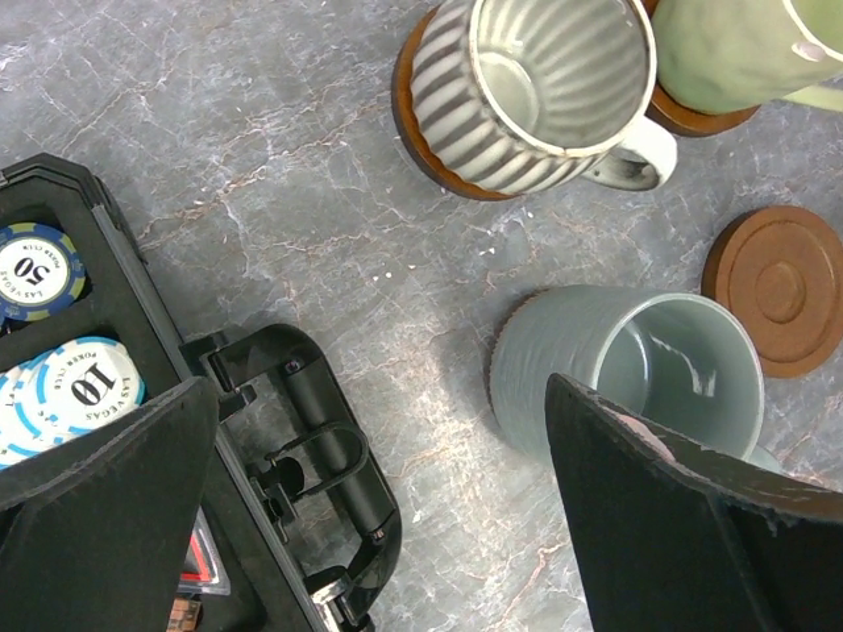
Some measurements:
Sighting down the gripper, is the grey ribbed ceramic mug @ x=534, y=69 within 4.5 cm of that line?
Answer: No.
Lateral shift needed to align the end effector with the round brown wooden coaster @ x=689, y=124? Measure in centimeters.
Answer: Right: 18.4 cm.
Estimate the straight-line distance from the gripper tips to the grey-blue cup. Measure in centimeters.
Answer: 22.5 cm.
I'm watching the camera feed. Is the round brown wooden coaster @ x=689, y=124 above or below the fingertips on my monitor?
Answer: Above.
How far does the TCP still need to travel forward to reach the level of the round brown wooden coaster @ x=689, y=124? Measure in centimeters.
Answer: 22.0 cm.
